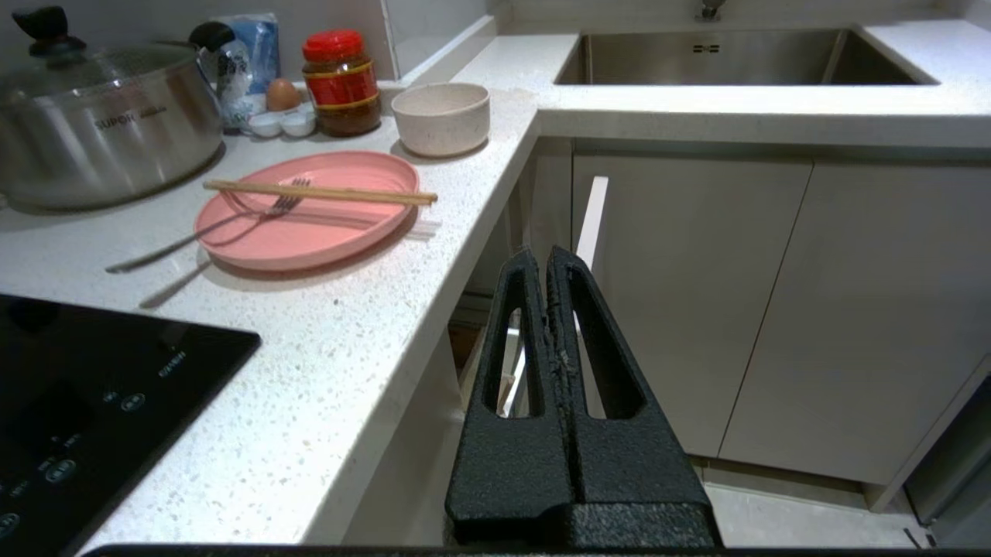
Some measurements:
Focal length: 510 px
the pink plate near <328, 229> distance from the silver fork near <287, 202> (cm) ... 7.5
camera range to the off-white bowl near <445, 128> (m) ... 0.558
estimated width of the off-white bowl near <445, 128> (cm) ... 10.6
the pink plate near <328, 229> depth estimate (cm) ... 46.0
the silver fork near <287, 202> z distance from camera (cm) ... 50.1
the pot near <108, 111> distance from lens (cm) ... 50.0
